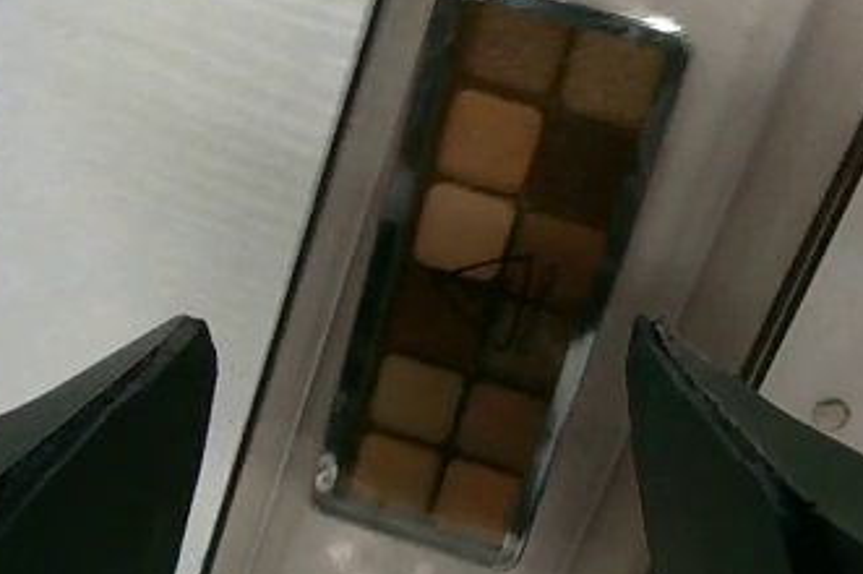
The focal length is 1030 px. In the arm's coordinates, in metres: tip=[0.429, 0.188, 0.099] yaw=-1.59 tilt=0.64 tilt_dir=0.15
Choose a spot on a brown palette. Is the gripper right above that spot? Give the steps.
Brown palette: at (546, 97)
Where the gripper would land: (473, 221)
Offset right in the image ≈ 0.014 m
Offset up in the image ≈ 0.027 m
Image right, in the arm's axes = (cos(yaw), sin(yaw)) = (cos(-1.59), sin(-1.59)) = (-0.019, -1.000)
Image up, in the arm's axes = (-sin(yaw), cos(yaw)) = (1.000, -0.019)
Move = offset right × image right + offset up × image up = 0.014 × (-0.019, -1.000) + 0.027 × (1.000, -0.019) = (0.027, -0.015) m
New position = tip + move = (0.429, 0.188) + (0.027, -0.015) = (0.456, 0.173) m
Distance to move = √(0.027² + (-0.015)²) = 0.031 m
Lined up (within 0.02 m)? 0.031 ≥ 0.02, so no
